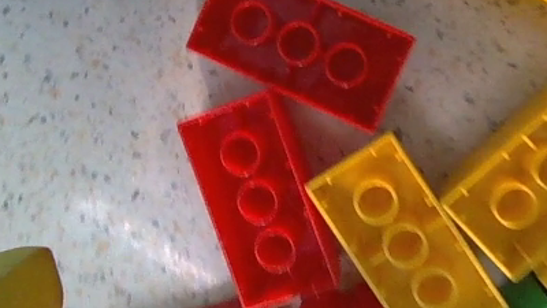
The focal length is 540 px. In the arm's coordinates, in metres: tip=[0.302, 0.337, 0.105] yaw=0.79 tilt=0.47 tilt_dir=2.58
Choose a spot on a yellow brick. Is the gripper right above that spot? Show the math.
Yellow brick: at (404, 244)
Spot straight below the gripper: (332, 187)
Gap right in the image ≈ 0.022 m
Gap up in the image ≈ -0.018 m
Image right, in the arm's axes = (cos(yaw), sin(yaw)) = (cos(0.79), sin(0.79)) = (0.704, 0.710)
Image up, in the arm's axes = (-sin(yaw), cos(yaw)) = (-0.710, 0.704)
Move = gap right × image right + gap up × image up = 0.022 × (0.704, 0.710) + (-0.018) × (-0.710, 0.704) = (0.028, 0.003) m
New position = tip + move = (0.302, 0.337) + (0.028, 0.003) = (0.330, 0.340) m
Length of the move = √(0.028² + 0.003²) = 0.028 m
Lined up (within 0.02 m)? 0.028 ≥ 0.02, so no
